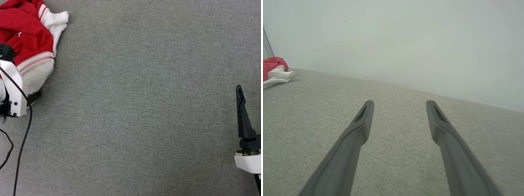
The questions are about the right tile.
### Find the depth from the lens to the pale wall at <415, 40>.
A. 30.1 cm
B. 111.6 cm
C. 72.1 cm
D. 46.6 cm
D

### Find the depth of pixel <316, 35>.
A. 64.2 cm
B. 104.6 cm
A

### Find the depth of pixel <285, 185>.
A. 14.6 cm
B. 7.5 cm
A

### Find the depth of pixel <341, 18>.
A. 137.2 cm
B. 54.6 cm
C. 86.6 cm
B

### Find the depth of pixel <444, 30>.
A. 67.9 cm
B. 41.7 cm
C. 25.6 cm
B

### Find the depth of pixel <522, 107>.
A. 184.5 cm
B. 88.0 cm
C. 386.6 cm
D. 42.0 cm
D

